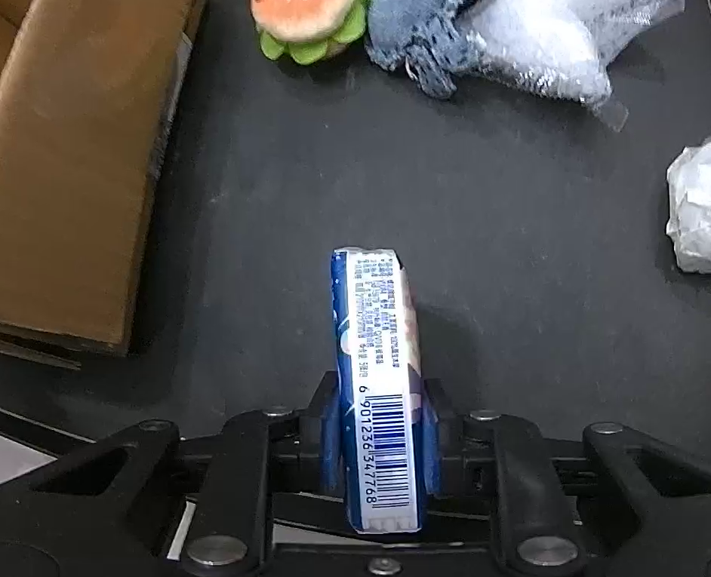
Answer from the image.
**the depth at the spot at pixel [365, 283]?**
128 mm

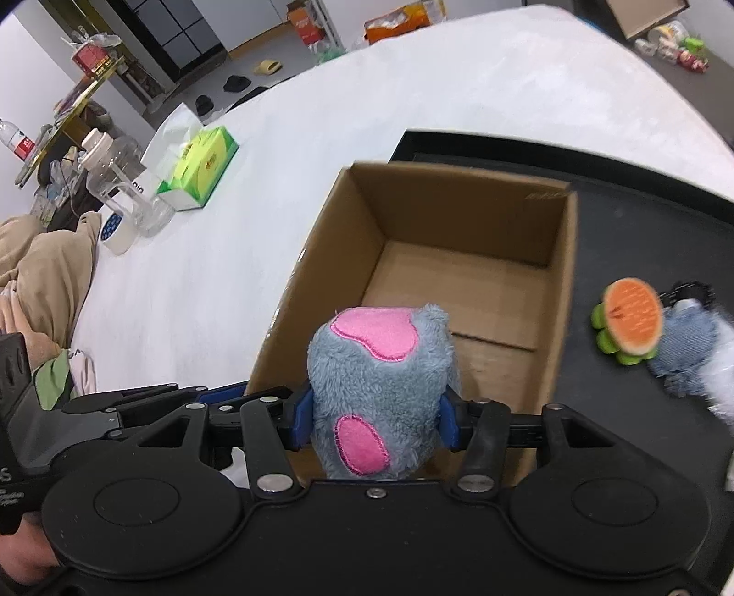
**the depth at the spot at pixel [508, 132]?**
331 mm

